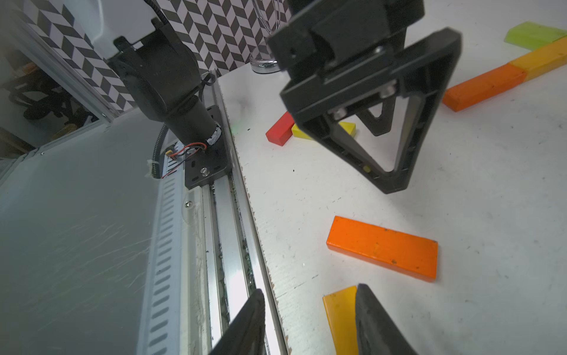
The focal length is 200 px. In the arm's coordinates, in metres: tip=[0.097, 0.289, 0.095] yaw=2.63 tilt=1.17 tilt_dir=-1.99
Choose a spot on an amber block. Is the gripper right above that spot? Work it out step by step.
Amber block: pixel (341, 319)
Where the gripper would land: (323, 324)
Offset right in the picture ~ 0.015 m
Offset up in the picture ~ 0.002 m
Picture right, in the arm's axes = (cos(yaw), sin(yaw)) = (cos(2.63), sin(2.63)) = (-0.872, 0.490)
Picture up, in the arm's axes = (-sin(yaw), cos(yaw)) = (-0.490, -0.872)
Move = offset right * picture right + offset up * picture up = 0.015 * (-0.872, 0.490) + 0.002 * (-0.490, -0.872) = (-0.014, 0.006) m
New position = tip + move = (0.097, 0.289) + (-0.014, 0.006) = (0.083, 0.295) m
Distance to move = sqrt((-0.014)**2 + 0.006**2) = 0.015 m
Lined up (within 0.02 m)? 0.015 < 0.02, so yes
